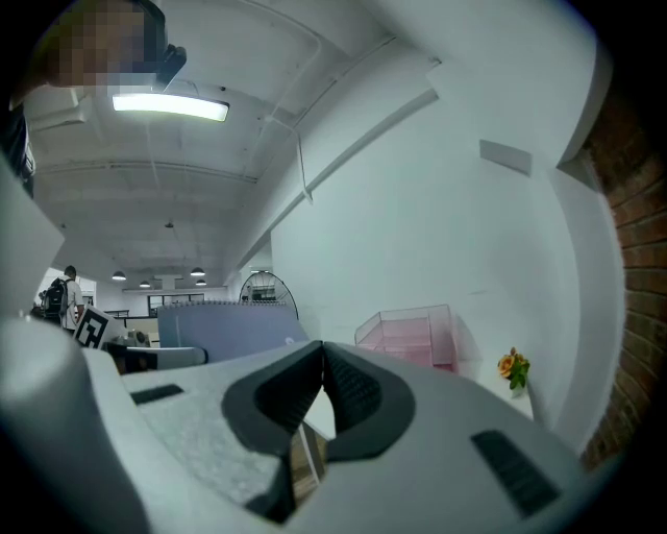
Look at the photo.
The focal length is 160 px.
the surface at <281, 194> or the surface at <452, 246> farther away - the surface at <281, 194>
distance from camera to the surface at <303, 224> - 146.5cm
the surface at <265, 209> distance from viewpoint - 215.1cm
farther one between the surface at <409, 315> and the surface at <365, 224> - the surface at <365, 224>
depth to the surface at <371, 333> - 57.3cm
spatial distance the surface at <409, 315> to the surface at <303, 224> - 118.8cm
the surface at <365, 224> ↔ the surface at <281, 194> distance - 129.1cm
